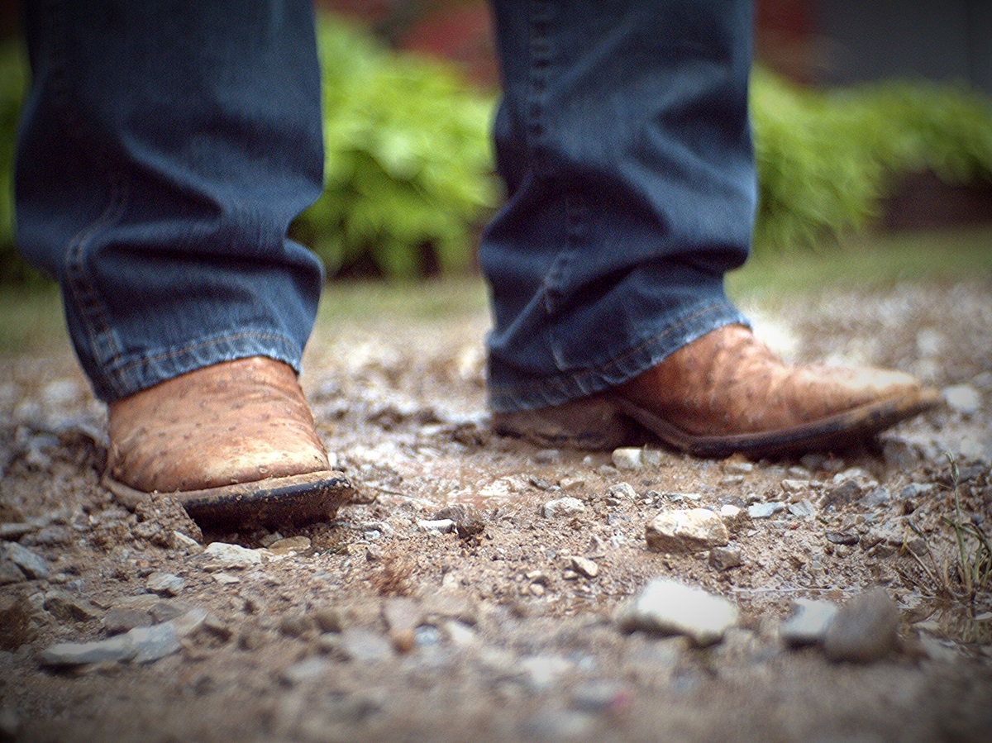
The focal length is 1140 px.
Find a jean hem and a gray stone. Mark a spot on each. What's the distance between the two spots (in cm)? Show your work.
Jean hem: pixel (613, 367), depth: about 75.5 cm
Gray stone: pixel (678, 612), depth: about 53.8 cm
Offset across the image: about 11.7 cm
Depth offset = 75.5 - 53.8 = 21.7 cm
Total distance = sqrt(offset across the image^2 + depth offset^2) = sqrt(11.7^2 + 21.7^2) = 24.7 cm
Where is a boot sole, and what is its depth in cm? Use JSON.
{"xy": [708, 445], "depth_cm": 75.4}
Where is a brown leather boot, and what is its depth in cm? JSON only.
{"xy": [735, 401], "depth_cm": 74.3}
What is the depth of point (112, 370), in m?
0.69
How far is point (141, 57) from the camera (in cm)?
66.6
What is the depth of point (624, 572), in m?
0.59
